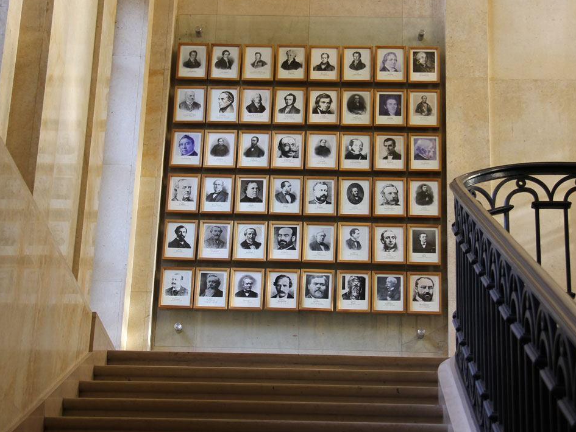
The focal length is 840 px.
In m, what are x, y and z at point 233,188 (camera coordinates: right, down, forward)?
(-0.61, -0.31, 9.47)

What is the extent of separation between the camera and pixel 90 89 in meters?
7.30

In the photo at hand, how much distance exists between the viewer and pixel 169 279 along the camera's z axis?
9249mm

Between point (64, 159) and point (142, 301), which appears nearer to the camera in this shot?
point (64, 159)

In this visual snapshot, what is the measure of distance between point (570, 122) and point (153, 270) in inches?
195

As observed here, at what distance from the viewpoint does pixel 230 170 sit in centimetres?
954

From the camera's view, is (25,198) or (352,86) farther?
(352,86)

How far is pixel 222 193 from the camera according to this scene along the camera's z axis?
31.0 ft

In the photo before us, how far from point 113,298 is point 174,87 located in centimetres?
259

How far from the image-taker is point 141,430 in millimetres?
5084

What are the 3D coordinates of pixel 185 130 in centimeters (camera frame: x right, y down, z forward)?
(-117, -98, 966)

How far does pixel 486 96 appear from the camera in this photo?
9428 millimetres

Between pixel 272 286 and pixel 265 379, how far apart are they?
334cm

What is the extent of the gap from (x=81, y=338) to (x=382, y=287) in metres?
3.96

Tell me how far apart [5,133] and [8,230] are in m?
1.34

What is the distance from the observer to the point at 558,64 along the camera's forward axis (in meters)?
9.58

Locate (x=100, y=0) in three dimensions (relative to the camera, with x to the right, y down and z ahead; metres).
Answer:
(-1.65, -1.89, 7.40)

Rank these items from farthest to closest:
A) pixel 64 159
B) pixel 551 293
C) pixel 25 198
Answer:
1. pixel 64 159
2. pixel 25 198
3. pixel 551 293

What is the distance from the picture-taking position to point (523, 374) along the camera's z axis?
10.4 ft

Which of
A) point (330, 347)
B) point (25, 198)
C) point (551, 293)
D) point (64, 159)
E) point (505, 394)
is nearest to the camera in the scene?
point (551, 293)

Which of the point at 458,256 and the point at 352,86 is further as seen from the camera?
the point at 352,86

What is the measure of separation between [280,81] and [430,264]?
2707 millimetres

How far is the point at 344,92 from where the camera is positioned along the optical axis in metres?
9.68
